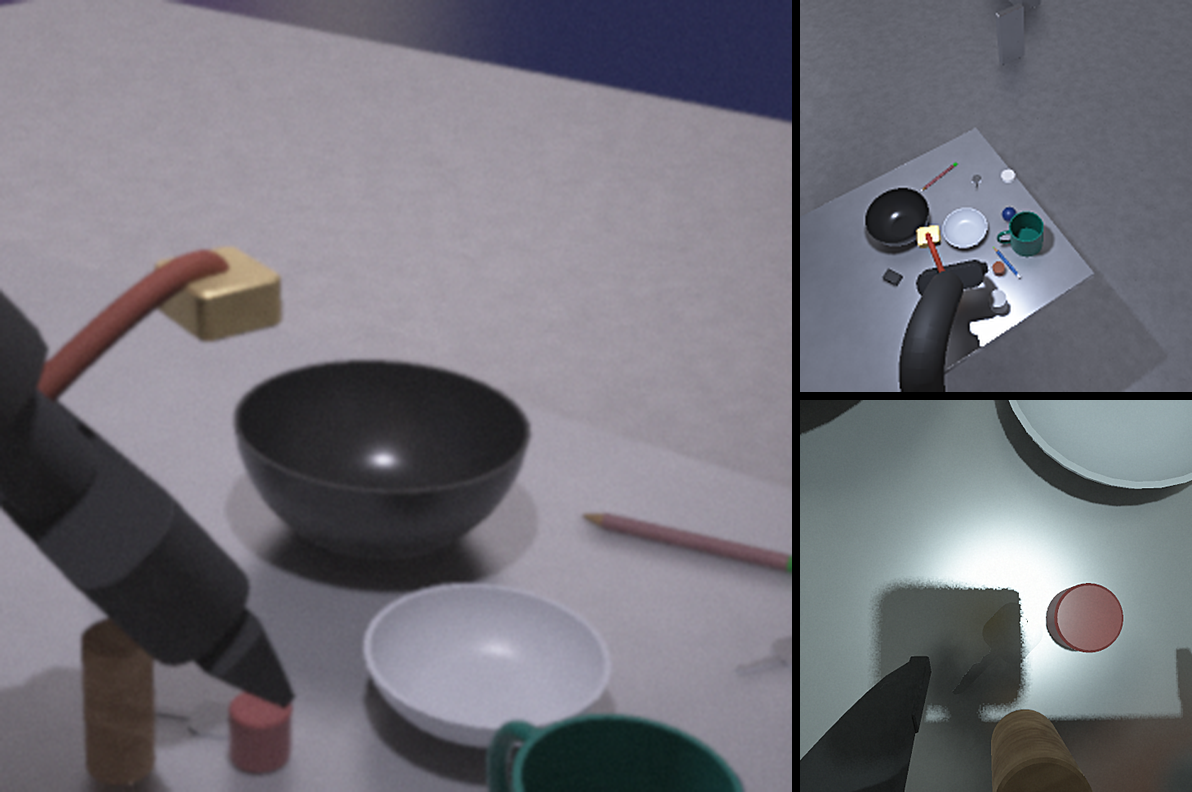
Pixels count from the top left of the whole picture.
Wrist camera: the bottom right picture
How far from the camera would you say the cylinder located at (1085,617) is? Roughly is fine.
7 in.
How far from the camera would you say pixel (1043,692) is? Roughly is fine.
8 in.
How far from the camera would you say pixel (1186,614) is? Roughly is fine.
8 in.
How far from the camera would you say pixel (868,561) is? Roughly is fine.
8 in.
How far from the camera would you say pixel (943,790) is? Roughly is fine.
8 in.
